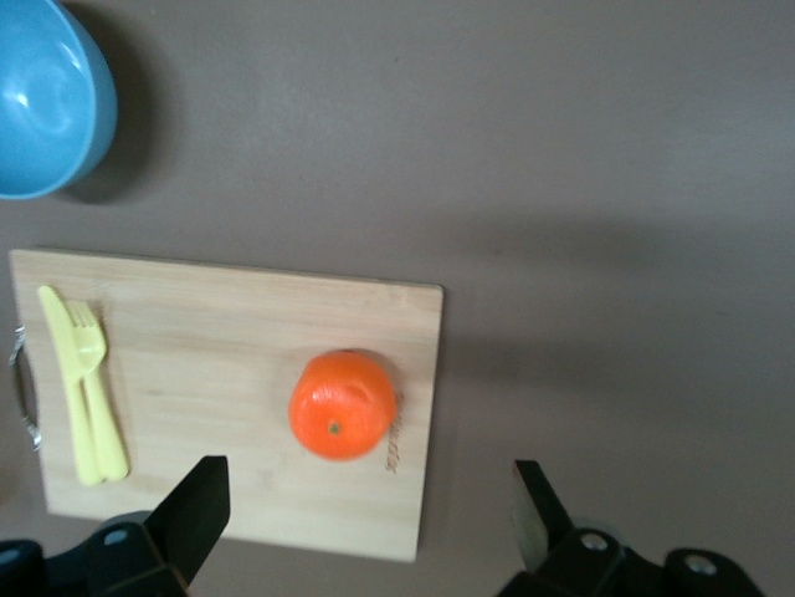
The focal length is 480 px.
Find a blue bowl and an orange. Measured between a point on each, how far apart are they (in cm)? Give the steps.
Blue bowl: at (44, 92), depth ~ 33.0 cm
Orange: at (342, 403), depth ~ 31.2 cm
Difference in the image plane ~ 29.6 cm
Depth difference = 33.0 - 31.2 = 1.8 cm
Total distance = sqrt(difference in the image plane**2 + depth difference**2) = sqrt(29.6**2 + 1.8**2) = 29.7 cm
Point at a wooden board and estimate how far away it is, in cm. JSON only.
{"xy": [211, 372], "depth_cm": 37.6}
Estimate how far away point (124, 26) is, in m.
0.327
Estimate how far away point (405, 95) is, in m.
0.324
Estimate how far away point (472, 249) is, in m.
0.347
